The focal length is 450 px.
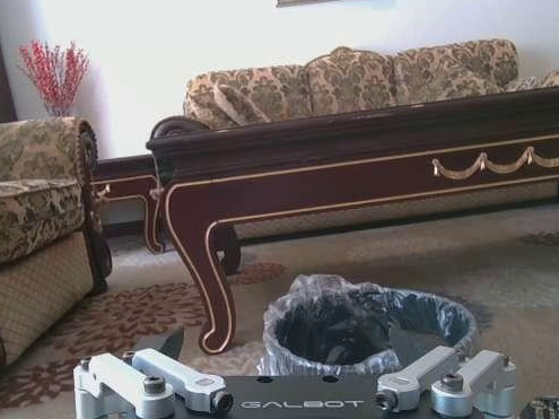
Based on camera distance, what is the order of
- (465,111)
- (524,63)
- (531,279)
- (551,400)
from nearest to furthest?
(551,400)
(465,111)
(531,279)
(524,63)

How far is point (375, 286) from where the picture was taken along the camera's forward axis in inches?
23.00

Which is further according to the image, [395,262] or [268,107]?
[268,107]

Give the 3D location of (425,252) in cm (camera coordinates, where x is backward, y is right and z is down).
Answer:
(-169.0, 54.8, 16.4)

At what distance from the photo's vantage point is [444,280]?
135.8 centimetres

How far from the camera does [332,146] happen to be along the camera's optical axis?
38.96 inches

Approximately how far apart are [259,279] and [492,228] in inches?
41.38

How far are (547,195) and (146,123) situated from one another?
7.806 feet

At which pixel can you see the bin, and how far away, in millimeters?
(365,324), 585 millimeters

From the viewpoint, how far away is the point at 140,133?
116.43 inches

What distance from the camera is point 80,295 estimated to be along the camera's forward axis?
145.0 cm

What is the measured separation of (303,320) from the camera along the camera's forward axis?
556mm

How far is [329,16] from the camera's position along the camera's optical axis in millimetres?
2974

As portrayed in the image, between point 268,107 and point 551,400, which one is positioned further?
point 268,107

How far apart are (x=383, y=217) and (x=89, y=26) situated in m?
2.20

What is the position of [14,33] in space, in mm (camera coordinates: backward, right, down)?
(-2825, -1688, -1119)

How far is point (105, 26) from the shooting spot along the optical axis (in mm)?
2869

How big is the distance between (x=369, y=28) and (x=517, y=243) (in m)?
1.90
